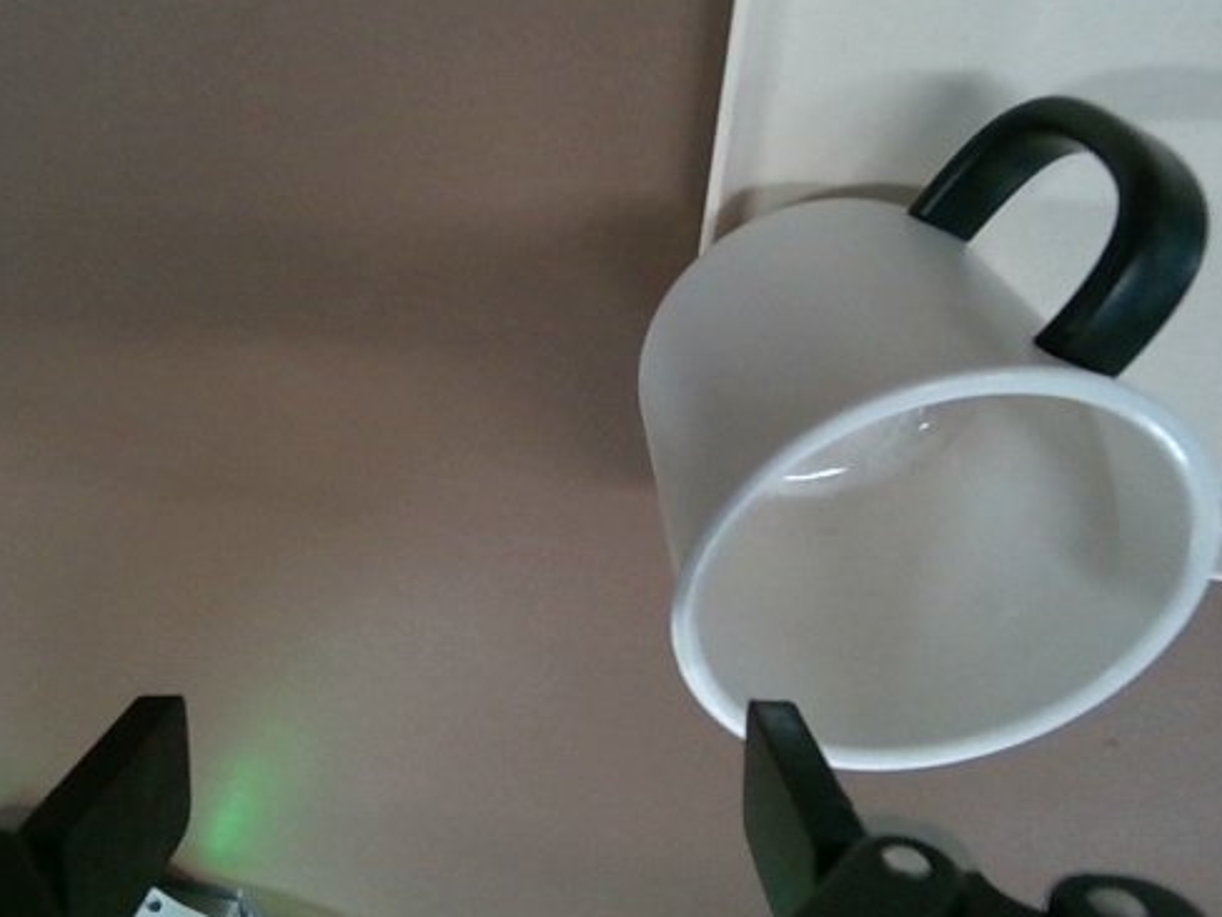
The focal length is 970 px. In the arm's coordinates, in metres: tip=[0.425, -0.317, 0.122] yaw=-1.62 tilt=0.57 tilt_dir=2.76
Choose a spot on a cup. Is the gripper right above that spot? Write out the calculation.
Cup: pixel (935, 524)
Spot straight below the gripper: (581, 337)
Gap right in the image: about 0.093 m
Gap up in the image: about -0.021 m
Image right, in the arm's axes = (cos(yaw), sin(yaw)) = (cos(-1.62), sin(-1.62)) = (-0.049, -0.999)
Image up, in the arm's axes = (-sin(yaw), cos(yaw)) = (0.999, -0.049)
Move = gap right * image right + gap up * image up = 0.093 * (-0.049, -0.999) + (-0.021) * (0.999, -0.049) = (-0.026, -0.092) m
Target = tip + move = (0.425, -0.317) + (-0.026, -0.092) = (0.399, -0.409) m
Distance to move = sqrt((-0.026)^2 + (-0.092)^2) = 0.096 m
Lined up (within 0.02 m)? 0.096 >= 0.02, so no
